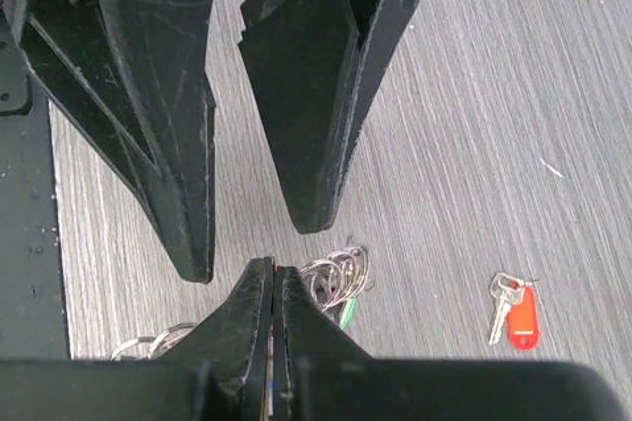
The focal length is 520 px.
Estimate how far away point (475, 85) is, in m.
0.416
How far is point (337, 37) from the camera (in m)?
0.127
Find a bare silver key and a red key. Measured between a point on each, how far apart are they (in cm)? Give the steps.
Bare silver key: at (507, 287), depth ~ 37.6 cm
Red key: at (524, 333), depth ~ 37.1 cm
Offset across the image ~ 3.4 cm
Depth offset = 37.6 - 37.1 = 0.5 cm
Straight-line distance = sqrt(offset across the image**2 + depth offset**2) = sqrt(3.4**2 + 0.5**2) = 3.4 cm
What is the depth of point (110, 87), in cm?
12.4
